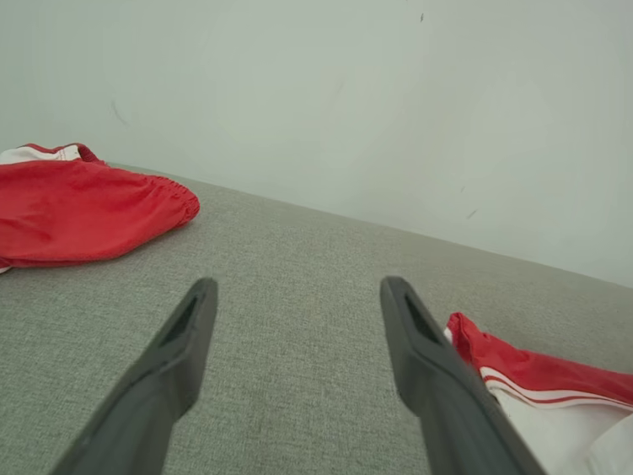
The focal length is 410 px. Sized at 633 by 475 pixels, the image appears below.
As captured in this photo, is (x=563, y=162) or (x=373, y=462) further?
(x=563, y=162)

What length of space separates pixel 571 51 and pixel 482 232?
0.278 metres

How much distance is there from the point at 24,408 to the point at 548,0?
691 mm

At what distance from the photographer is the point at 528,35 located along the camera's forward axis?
0.566 meters

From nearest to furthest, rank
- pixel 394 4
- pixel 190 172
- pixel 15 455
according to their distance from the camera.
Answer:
pixel 15 455 < pixel 394 4 < pixel 190 172

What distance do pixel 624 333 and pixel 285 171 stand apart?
453 mm

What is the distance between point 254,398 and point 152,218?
161 mm

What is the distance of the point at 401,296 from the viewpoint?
0.095m

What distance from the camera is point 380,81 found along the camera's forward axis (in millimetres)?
584

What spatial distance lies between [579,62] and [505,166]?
164 millimetres

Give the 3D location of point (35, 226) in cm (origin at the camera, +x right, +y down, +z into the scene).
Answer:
(-19.2, -0.8, 26.8)

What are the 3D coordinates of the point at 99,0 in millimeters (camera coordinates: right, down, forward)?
(-292, -319, 533)

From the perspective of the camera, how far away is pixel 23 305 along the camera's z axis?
0.227 metres

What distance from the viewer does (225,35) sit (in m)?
0.555

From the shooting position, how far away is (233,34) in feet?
1.822

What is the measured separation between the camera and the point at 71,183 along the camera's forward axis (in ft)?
1.024

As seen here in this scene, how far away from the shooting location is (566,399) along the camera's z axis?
0.249 m

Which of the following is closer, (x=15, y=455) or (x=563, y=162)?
(x=15, y=455)

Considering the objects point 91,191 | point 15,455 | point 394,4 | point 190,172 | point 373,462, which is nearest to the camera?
point 15,455

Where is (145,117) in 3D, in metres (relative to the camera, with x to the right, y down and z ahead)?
(-0.253, -0.177, 0.594)

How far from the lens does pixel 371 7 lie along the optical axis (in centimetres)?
54.7

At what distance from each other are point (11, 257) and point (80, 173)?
0.334 feet

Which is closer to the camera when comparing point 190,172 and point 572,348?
point 572,348
